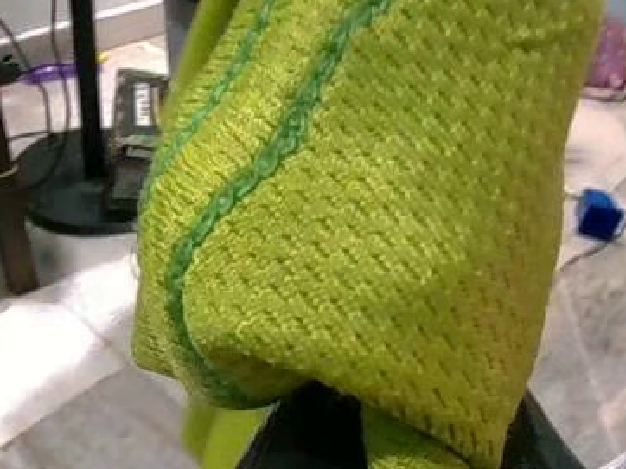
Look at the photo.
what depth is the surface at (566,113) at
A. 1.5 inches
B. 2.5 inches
B

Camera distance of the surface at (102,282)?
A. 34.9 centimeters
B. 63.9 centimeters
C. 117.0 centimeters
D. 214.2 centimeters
C

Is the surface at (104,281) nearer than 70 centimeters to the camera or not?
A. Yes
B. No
B

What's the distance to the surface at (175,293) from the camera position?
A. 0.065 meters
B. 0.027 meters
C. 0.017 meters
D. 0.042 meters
A

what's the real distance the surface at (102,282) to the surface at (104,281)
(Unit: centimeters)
0.5 centimeters.

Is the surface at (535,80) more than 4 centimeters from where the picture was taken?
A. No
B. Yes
B

